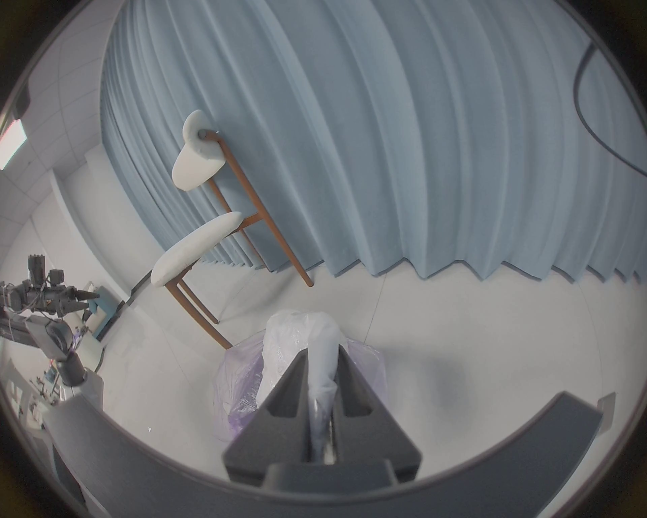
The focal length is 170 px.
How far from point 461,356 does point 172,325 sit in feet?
5.309

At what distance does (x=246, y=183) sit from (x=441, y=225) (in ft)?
2.010

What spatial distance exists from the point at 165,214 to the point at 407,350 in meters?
2.039

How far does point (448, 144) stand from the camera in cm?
30.8

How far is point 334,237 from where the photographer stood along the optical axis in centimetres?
65.5

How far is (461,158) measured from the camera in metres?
0.324

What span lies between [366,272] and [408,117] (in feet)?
1.841

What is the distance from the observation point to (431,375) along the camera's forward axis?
1.106 feet

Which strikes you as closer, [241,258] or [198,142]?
[198,142]

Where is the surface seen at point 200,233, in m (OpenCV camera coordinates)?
(-0.382, -0.081, 0.470)

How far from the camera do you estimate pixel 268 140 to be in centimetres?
44.5

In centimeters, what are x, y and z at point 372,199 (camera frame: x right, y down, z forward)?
(14.7, -17.6, 48.1)

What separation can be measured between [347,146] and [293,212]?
0.371 meters

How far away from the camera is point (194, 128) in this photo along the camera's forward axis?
31.2 cm

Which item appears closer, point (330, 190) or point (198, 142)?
point (198, 142)

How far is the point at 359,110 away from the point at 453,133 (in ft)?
0.785

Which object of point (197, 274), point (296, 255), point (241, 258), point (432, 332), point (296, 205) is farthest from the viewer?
point (197, 274)

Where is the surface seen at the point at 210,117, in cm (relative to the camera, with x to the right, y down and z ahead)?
(-41.2, -52.1, 45.0)

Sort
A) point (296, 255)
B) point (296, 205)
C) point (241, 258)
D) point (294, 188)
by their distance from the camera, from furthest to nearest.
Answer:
point (241, 258) → point (296, 255) → point (296, 205) → point (294, 188)

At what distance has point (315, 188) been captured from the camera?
548 millimetres

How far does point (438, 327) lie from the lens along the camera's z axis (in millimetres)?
421

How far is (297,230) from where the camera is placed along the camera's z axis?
2.458 ft

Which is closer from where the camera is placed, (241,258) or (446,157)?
(446,157)
